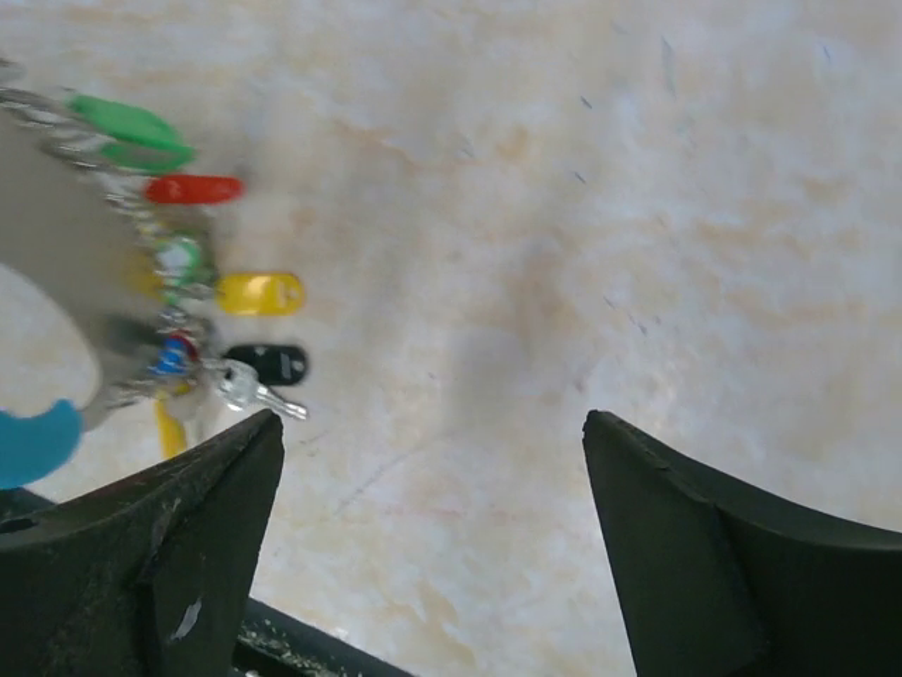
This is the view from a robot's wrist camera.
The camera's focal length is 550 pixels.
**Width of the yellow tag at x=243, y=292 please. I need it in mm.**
21 mm

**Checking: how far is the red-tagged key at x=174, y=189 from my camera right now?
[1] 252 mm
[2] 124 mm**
[1] 252 mm

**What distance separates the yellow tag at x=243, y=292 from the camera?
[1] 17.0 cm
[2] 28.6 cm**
[2] 28.6 cm

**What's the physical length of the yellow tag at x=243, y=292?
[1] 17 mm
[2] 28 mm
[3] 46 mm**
[3] 46 mm

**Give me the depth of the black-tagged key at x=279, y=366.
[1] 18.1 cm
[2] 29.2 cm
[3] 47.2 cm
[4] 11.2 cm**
[2] 29.2 cm

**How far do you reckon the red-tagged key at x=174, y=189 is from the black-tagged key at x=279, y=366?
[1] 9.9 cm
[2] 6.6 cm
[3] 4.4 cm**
[1] 9.9 cm

